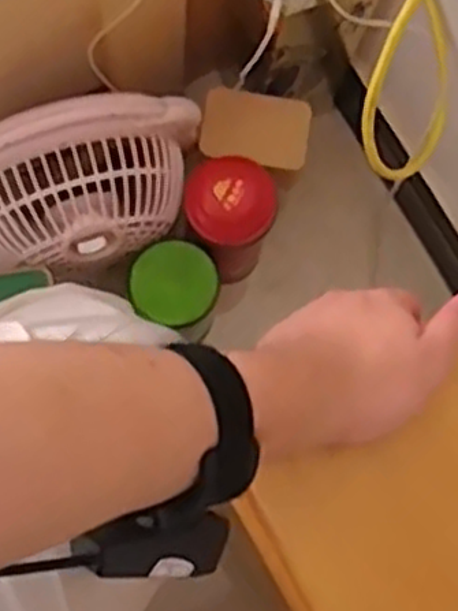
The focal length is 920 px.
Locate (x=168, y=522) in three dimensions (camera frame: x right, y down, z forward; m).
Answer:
(-0.027, 0.098, 0.420)

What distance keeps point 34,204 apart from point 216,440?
18.25 inches

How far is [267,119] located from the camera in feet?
3.038

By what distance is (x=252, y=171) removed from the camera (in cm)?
83.2

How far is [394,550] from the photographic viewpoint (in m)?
0.504

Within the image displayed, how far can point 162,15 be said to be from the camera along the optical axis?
84.4 cm

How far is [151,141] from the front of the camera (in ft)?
2.694

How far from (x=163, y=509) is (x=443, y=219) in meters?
0.652

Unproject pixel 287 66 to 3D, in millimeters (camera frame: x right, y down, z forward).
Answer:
(57, -232, 876)

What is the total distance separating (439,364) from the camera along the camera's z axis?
0.479 metres

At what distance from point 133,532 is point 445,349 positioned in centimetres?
18.8

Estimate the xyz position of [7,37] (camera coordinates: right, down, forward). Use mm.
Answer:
(-179, -217, 731)

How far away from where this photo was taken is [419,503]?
0.501m

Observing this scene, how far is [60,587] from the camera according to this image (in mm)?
538

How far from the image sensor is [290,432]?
0.432m

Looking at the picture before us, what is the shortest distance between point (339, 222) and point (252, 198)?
0.310 metres
